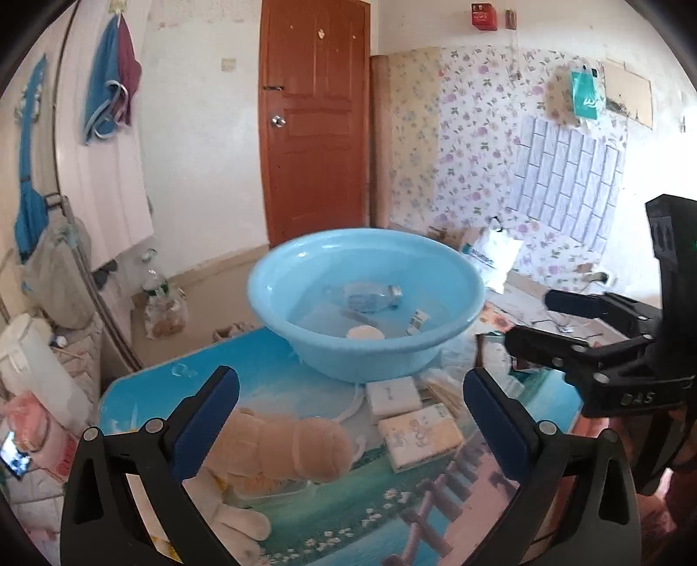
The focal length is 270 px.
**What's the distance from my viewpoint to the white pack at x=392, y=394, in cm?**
22.6 cm or so.

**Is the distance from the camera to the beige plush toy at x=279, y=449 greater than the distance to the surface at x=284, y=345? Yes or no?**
No

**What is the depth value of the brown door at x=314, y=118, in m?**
The depth is 1.498 m.

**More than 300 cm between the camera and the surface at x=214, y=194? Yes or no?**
No

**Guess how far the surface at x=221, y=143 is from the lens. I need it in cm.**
Around 121.2 cm.

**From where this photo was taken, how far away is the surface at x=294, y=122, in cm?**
Approximately 143.1 cm.

